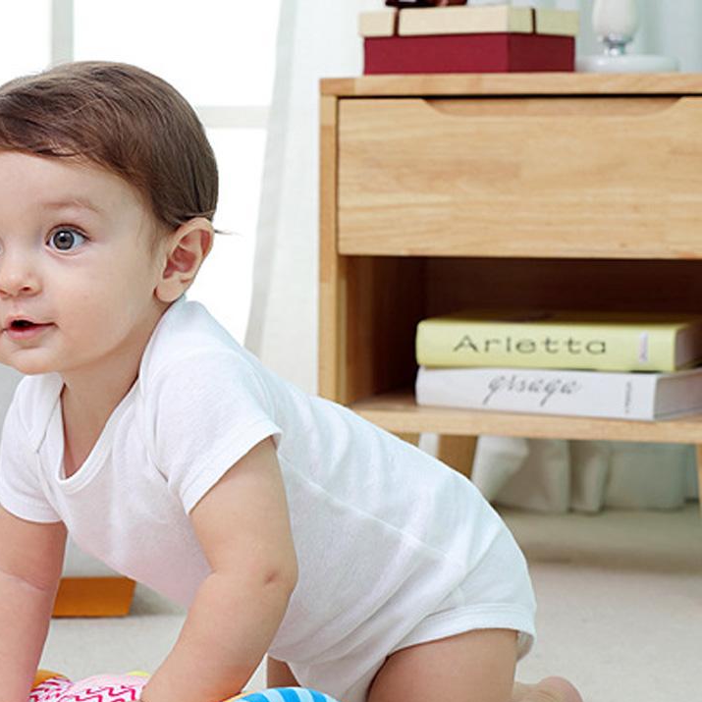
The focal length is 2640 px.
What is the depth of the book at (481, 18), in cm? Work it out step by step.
Opposite edges: (359, 21), (578, 21)
Real size: about 21.1 cm
Size in the image = 578 - 359 = 219 px
Distance = focal length * real size / size in the image = 2640 * 21.1 / 219 = 254.4 cm
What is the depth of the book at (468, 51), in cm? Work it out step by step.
Opposite edges: (362, 55), (576, 53)
Real size: about 20.5 cm
Size in the image = sqrt((576 - 362)^2 + (55 - 53)^2) = 214 px
Distance = focal length * real size / size in the image = 2640 * 20.5 / 214 = 252.9 cm
